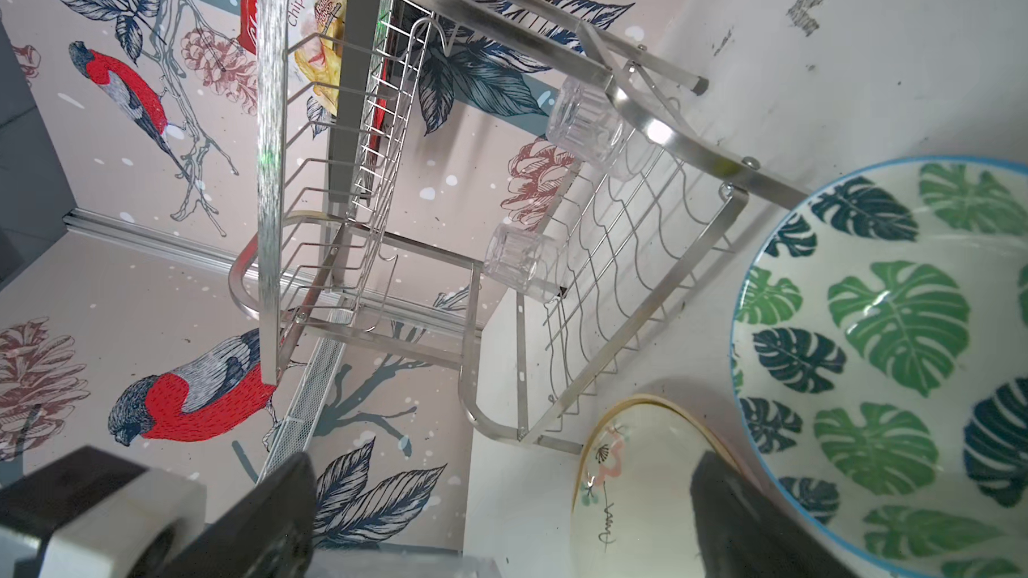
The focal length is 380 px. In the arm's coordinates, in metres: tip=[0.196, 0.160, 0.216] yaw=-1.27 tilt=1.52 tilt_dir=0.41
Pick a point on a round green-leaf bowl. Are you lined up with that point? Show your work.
Round green-leaf bowl: at (890, 335)
Where the gripper would land if lowered straight down: (844, 551)
Gap right in the picture: about 0.046 m
Gap up in the picture: about 0.062 m
Picture right, in the arm's axes = (cos(yaw), sin(yaw)) = (cos(-1.27), sin(-1.27)) = (0.296, -0.955)
Picture up, in the arm's axes = (-sin(yaw), cos(yaw)) = (0.955, 0.296)
Move = gap right * picture right + gap up * picture up = 0.046 * (0.296, -0.955) + 0.062 * (0.955, 0.296) = (0.073, -0.026) m
Target = tip + move = (0.196, 0.160) + (0.073, -0.026) = (0.269, 0.134) m
Length of the move = sqrt(0.073^2 + (-0.026)^2) = 0.077 m
Lined up (within 0.02 m)? 0.077 >= 0.02, so no
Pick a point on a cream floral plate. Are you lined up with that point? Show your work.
Cream floral plate: at (634, 529)
Where the gripper would land if lowered straight down: (844, 551)
Gap right in the picture: about -0.173 m
Gap up in the picture: about 0.082 m
Picture right, in the arm's axes = (cos(yaw), sin(yaw)) = (cos(-1.27), sin(-1.27)) = (0.296, -0.955)
Picture up, in the arm's axes = (-sin(yaw), cos(yaw)) = (0.955, 0.296)
Move = gap right * picture right + gap up * picture up = -0.173 * (0.296, -0.955) + 0.082 * (0.955, 0.296) = (0.027, 0.189) m
Target = tip + move = (0.196, 0.160) + (0.027, 0.189) = (0.223, 0.349) m
Length of the move = sqrt(0.027^2 + 0.189^2) = 0.191 m
Lined up (within 0.02 m)? 0.191 >= 0.02, so no
